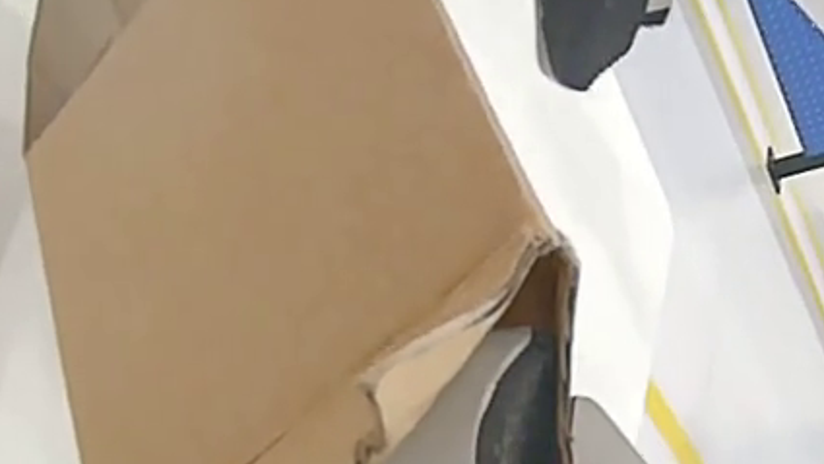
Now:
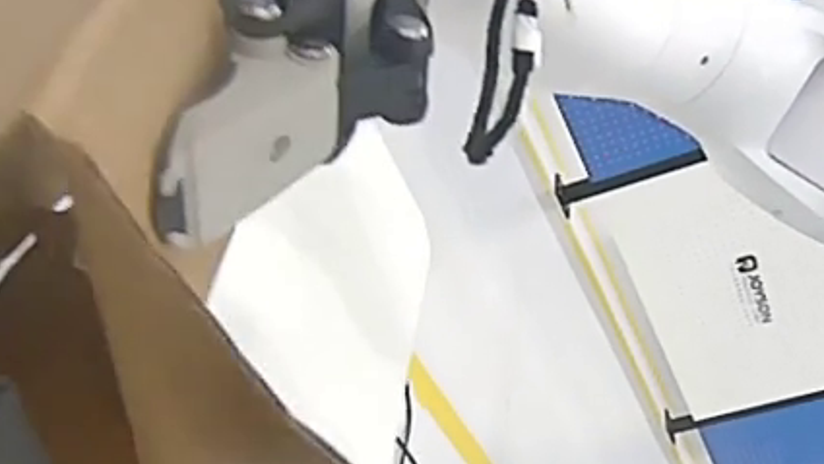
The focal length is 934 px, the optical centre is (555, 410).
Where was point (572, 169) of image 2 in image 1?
[786, 143]
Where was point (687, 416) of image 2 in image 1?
out of view
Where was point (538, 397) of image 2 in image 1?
[736, 378]
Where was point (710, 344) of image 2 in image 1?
out of view
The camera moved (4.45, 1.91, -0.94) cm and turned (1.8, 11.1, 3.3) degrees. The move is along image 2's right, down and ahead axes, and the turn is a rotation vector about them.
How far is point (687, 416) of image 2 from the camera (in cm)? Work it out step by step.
Match in image 1: out of view, so can't triangulate
Depth by eye ≈ 411.2 cm
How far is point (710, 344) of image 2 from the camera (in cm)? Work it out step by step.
Match in image 1: out of view, so can't triangulate
Depth by eye ≈ 398.8 cm
